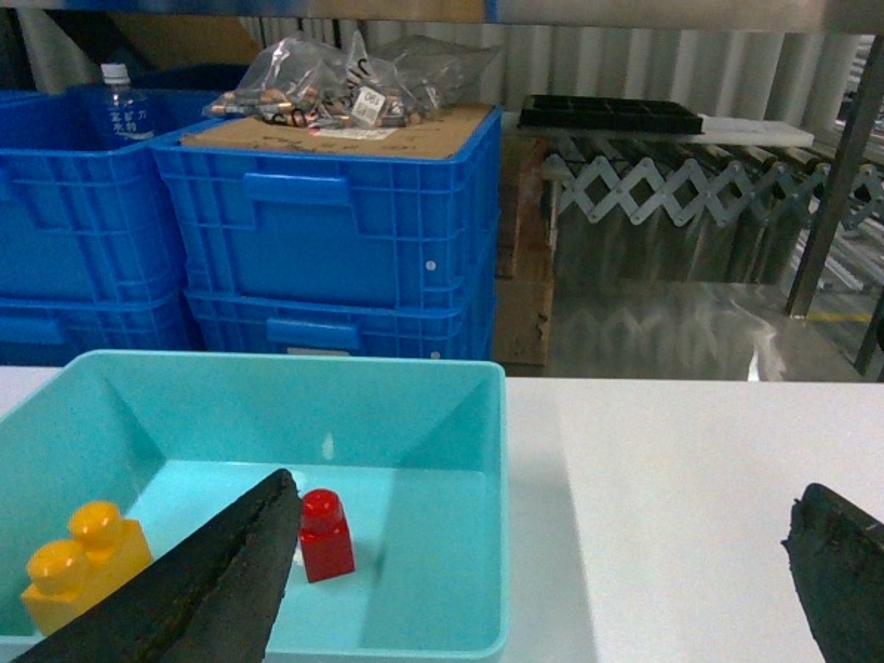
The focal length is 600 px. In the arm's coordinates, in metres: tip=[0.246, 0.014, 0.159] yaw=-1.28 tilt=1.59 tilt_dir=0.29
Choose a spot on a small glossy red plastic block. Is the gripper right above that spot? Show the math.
Small glossy red plastic block: pixel (323, 529)
Where the gripper would land: below the picture
Error right in the picture ≈ -0.108 m
Error up in the picture ≈ 0.195 m
Picture right, in the arm's axes = (cos(yaw), sin(yaw)) = (cos(-1.28), sin(-1.28)) = (0.287, -0.958)
Picture up, in the arm's axes = (-sin(yaw), cos(yaw)) = (0.958, 0.287)
Move = error right * picture right + error up * picture up = -0.108 * (0.287, -0.958) + 0.195 * (0.958, 0.287) = (0.156, 0.159) m
Goal = tip + move = (0.246, 0.014) + (0.156, 0.159) = (0.402, 0.173) m
Length of the move = sqrt(0.156^2 + 0.159^2) = 0.223 m
Lined up (within 0.02 m)? 0.223 >= 0.02, so no
